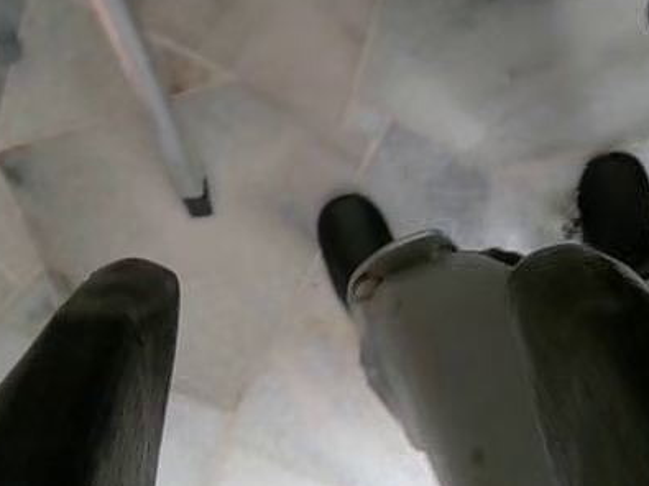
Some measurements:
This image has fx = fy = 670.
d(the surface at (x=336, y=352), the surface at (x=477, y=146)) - 23.7 centimeters
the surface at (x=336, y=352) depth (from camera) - 64.3 centimeters
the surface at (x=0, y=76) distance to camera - 59.8 centimeters
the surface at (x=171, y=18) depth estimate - 59.8 centimeters
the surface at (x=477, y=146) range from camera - 62.8 centimeters
